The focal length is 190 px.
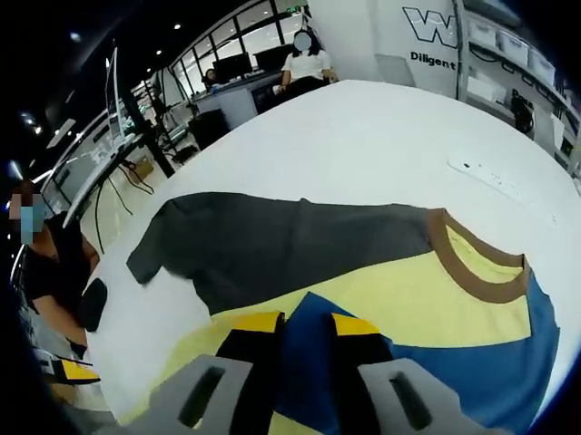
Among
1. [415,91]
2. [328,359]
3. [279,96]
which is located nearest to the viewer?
[328,359]

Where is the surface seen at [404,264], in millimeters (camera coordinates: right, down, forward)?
(80, 29, 132)

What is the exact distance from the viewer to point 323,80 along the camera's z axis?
4.650 ft

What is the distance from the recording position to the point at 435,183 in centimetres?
18.1

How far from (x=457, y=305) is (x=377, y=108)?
0.426 m

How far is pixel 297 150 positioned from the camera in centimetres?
26.9

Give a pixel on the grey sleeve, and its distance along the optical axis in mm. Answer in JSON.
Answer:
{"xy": [272, 245], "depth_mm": 165}

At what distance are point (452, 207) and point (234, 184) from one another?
268 millimetres

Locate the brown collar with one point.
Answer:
(472, 272)

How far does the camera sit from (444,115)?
31.6cm

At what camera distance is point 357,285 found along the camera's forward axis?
130 mm

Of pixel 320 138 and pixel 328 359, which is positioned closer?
pixel 328 359

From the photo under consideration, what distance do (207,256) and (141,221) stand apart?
216 mm

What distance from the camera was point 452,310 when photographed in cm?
9.8

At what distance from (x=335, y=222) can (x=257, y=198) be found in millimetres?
92

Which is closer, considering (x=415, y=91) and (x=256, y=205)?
(x=256, y=205)

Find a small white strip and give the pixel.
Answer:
[495,177]

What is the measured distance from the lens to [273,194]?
214 mm

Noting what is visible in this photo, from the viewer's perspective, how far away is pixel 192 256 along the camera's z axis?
0.558ft

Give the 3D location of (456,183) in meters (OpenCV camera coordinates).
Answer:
(0.191, -0.054, 0.175)
